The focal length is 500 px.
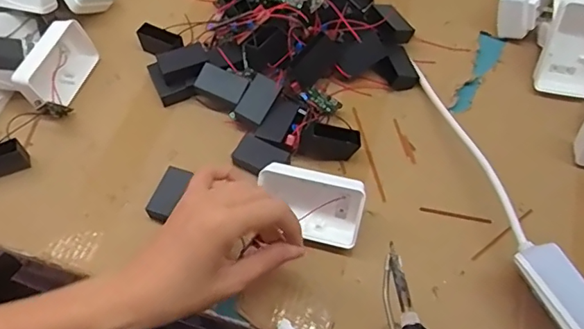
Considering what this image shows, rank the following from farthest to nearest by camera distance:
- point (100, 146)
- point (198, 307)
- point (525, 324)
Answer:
point (100, 146) → point (525, 324) → point (198, 307)

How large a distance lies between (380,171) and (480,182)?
93 mm

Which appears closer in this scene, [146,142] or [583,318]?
[583,318]

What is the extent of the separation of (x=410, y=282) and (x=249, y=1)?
338mm

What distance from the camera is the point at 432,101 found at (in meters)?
0.509

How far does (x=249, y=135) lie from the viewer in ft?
1.564

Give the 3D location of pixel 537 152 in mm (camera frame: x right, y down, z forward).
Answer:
(239, -12, 485)

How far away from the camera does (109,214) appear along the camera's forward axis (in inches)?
17.70

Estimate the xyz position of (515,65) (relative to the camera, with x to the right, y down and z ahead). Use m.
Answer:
(0.242, -0.107, 0.541)

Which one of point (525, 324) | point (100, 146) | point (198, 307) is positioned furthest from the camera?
point (100, 146)

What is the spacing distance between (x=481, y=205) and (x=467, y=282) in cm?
7.6

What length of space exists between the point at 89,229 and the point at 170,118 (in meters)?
0.137

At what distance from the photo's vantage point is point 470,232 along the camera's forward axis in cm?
44.1

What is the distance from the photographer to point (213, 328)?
0.987m

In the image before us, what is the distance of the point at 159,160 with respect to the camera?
47.8cm

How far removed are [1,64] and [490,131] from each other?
1.593 feet

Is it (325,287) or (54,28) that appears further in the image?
(54,28)

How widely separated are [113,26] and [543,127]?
18.89 inches

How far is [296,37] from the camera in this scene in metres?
0.537

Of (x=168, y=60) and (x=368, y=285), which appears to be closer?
(x=368, y=285)

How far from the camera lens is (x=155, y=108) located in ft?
1.690

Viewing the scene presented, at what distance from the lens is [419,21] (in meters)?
0.585

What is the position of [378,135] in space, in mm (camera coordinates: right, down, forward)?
(86, -29, 494)
